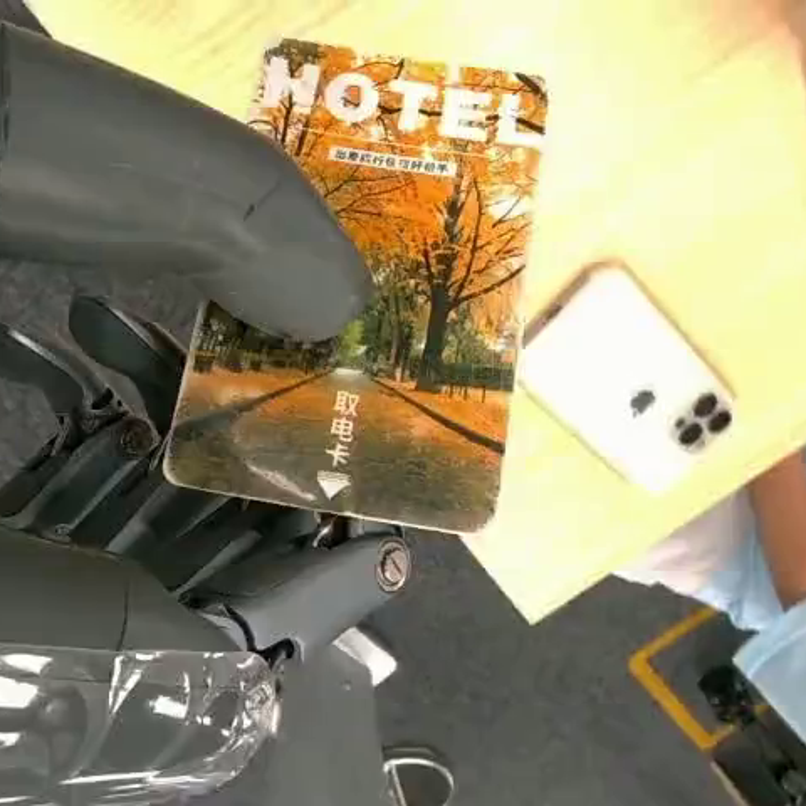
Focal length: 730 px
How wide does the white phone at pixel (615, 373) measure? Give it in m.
0.082 m
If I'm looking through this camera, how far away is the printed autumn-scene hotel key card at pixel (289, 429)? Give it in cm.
12.1 cm
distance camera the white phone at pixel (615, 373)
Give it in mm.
426 mm
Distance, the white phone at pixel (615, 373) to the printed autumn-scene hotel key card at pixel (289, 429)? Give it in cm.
34.8 cm
